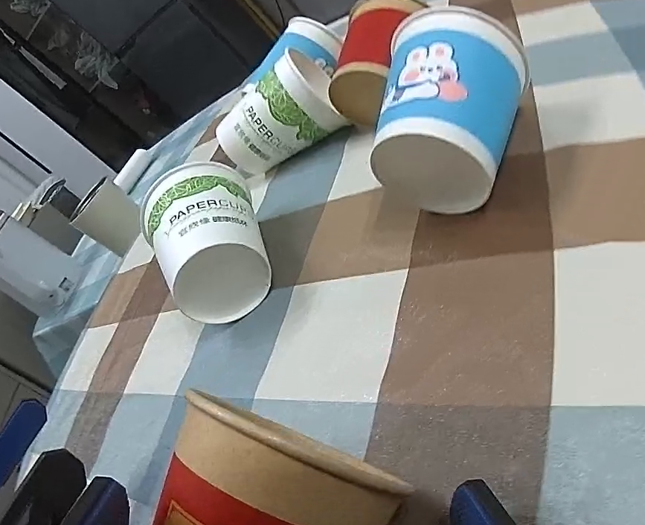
[request] Please report the distance between the lens and pixel <120, 67>. [centimeters] Just the number.
[reply] 223.9
[request] Is pixel <354, 261> more remote from the camera than pixel <112, 424>? Return a boolean.
[reply] false
[request] Guess how far pixel <370, 234> is from the lens. [centimeters] Just the number.
[reply] 23.9
[request] What's the distance to pixel <505, 381> from the camera position? [centimeters] Just the number.
[reply] 14.4
